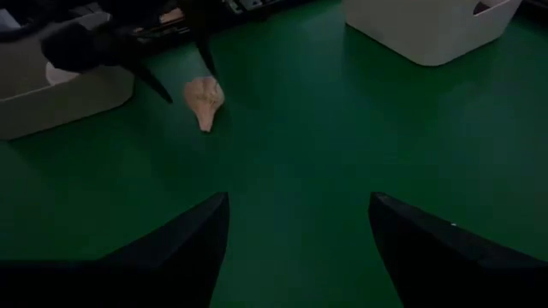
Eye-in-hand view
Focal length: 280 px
Q1. Can you tell me whether pixel (206, 233) or pixel (481, 22) is closer to the camera?
A1. pixel (206, 233)

Q2. Can you tell me whether pixel (233, 256) or pixel (22, 167) is closer to the camera?
A2. pixel (233, 256)

Q3. Can you tell me whether pixel (360, 161) or pixel (350, 73) is closer to the camera?
A3. pixel (360, 161)

